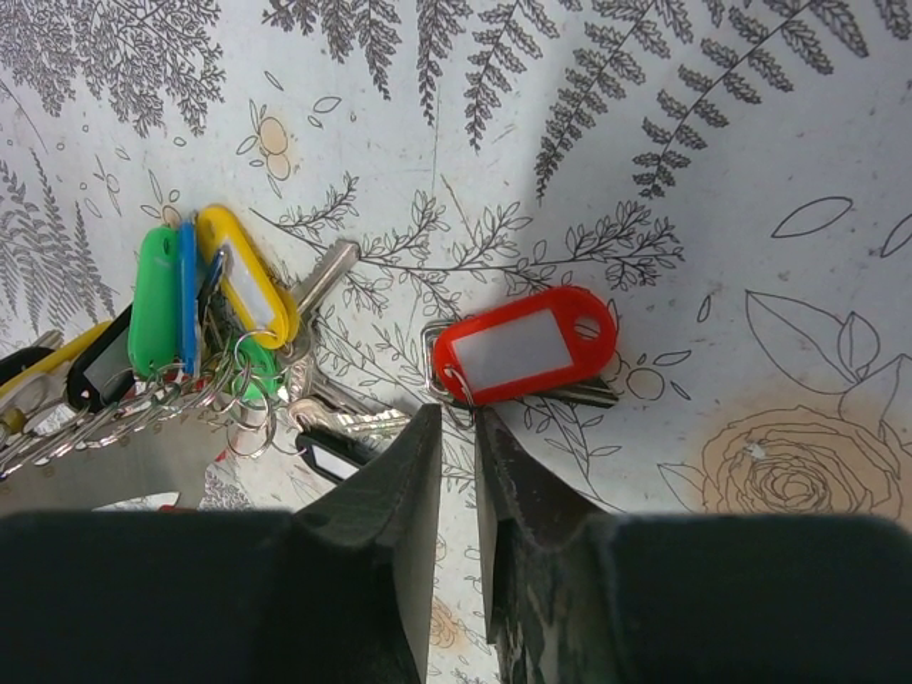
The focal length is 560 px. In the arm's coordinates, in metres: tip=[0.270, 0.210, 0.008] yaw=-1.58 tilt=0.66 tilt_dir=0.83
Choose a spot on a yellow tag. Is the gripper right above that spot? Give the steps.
Yellow tag: at (248, 288)
Spot straight below the gripper: (467, 409)
Error right in the image ≈ -0.075 m
Error up in the image ≈ 0.023 m
Image right, in the arm's axes = (cos(yaw), sin(yaw)) = (cos(-1.58), sin(-1.58)) = (-0.009, -1.000)
Image up, in the arm's axes = (-sin(yaw), cos(yaw)) = (1.000, -0.009)
Move = error right * image right + error up * image up = -0.075 * (-0.009, -1.000) + 0.023 * (1.000, -0.009) = (0.024, 0.075) m
Target = tip + move = (0.270, 0.210) + (0.024, 0.075) = (0.294, 0.285) m
Length of the move = sqrt(0.024^2 + 0.075^2) = 0.079 m
Lined up (within 0.02 m)? 0.079 >= 0.02, so no
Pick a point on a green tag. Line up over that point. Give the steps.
Green tag: at (153, 321)
Spot straight below the gripper: (467, 409)
Error right in the image ≈ -0.096 m
Error up in the image ≈ 0.015 m
Image right, in the arm's axes = (cos(yaw), sin(yaw)) = (cos(-1.58), sin(-1.58)) = (-0.009, -1.000)
Image up, in the arm's axes = (-sin(yaw), cos(yaw)) = (1.000, -0.009)
Move = error right * image right + error up * image up = -0.096 * (-0.009, -1.000) + 0.015 * (1.000, -0.009) = (0.016, 0.096) m
Target = tip + move = (0.270, 0.210) + (0.016, 0.096) = (0.286, 0.306) m
Length of the move = sqrt(0.016^2 + 0.096^2) = 0.097 m
Already lined up (within 0.02 m)? 0.097 >= 0.02, so no
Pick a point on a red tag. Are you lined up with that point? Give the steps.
Red tag: at (549, 341)
Spot straight below the gripper: (467, 409)
Error right in the image ≈ 0.023 m
Error up in the image ≈ 0.027 m
Image right, in the arm's axes = (cos(yaw), sin(yaw)) = (cos(-1.58), sin(-1.58)) = (-0.009, -1.000)
Image up, in the arm's axes = (-sin(yaw), cos(yaw)) = (1.000, -0.009)
Move = error right * image right + error up * image up = 0.023 * (-0.009, -1.000) + 0.027 * (1.000, -0.009) = (0.027, -0.023) m
Target = tip + move = (0.270, 0.210) + (0.027, -0.023) = (0.297, 0.187) m
Length of the move = sqrt(0.027^2 + (-0.023)^2) = 0.035 m
Lined up (within 0.02 m)? 0.035 >= 0.02, so no
